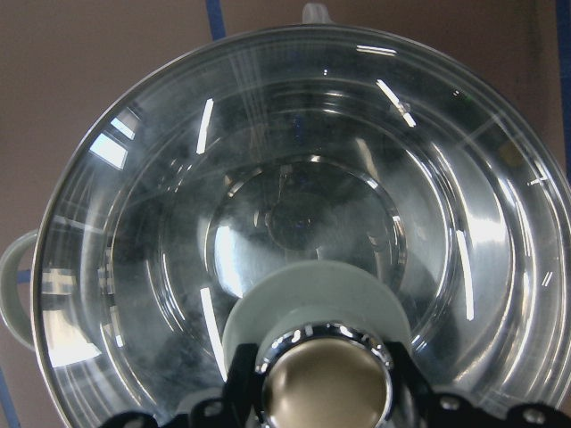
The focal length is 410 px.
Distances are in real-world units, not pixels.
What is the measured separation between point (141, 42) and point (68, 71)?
0.189 feet

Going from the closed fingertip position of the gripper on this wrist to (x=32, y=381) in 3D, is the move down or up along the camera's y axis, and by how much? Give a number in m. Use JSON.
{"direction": "down", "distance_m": 0.081}

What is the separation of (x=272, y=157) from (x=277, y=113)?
0.133 ft

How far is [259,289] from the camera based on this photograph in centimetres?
14.9

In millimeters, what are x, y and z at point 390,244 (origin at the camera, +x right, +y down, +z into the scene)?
(65, 22, 269)

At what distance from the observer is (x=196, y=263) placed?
264 mm

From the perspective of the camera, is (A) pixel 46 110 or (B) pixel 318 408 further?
(A) pixel 46 110

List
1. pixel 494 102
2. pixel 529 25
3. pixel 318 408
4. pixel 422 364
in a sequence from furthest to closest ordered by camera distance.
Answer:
pixel 529 25
pixel 422 364
pixel 494 102
pixel 318 408

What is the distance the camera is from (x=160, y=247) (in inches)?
9.70

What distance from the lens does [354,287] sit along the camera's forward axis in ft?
0.483

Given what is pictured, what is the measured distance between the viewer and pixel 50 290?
0.588 ft

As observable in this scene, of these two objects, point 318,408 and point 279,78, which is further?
point 279,78

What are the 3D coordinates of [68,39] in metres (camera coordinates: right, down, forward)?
(-0.157, -0.121, 0.289)

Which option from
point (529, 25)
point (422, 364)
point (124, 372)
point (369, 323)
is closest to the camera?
point (369, 323)

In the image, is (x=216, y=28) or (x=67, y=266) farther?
(x=216, y=28)

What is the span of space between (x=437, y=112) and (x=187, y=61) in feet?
0.369

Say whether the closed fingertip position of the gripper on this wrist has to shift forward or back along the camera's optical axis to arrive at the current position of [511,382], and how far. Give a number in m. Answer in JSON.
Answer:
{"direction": "forward", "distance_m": 0.034}

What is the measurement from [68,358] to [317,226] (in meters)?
0.156

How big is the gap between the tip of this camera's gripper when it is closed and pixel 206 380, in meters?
0.110

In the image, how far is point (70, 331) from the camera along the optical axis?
0.618 feet

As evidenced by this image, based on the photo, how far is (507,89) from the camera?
0.957 ft

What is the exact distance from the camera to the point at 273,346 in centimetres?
12.7

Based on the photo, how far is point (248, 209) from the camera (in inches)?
10.46

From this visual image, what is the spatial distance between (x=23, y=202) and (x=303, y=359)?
28.4cm

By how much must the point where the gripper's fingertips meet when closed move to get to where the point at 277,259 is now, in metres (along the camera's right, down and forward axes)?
(-0.019, -0.028, 0.112)

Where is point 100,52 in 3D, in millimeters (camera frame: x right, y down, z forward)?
(-135, -113, 291)

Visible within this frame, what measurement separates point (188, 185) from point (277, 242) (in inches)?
2.71
